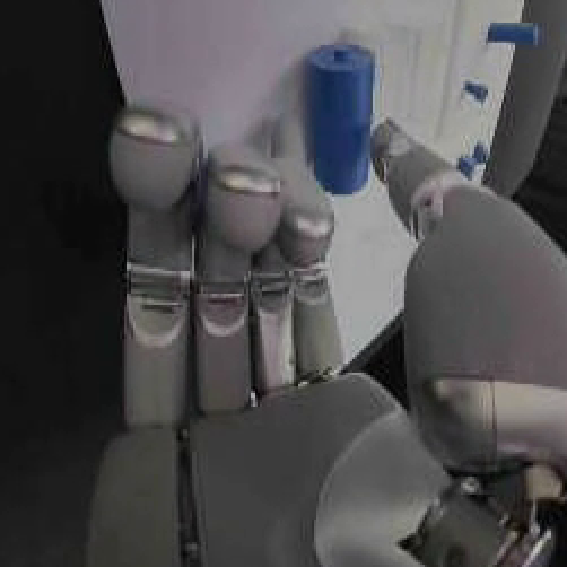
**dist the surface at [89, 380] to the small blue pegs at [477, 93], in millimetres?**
327 mm.

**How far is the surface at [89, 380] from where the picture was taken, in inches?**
6.7 in.

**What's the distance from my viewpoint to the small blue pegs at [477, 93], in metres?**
0.191 m.

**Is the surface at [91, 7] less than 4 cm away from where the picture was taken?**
No.

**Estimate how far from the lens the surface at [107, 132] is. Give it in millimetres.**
108 mm.

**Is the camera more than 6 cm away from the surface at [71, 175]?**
Yes.

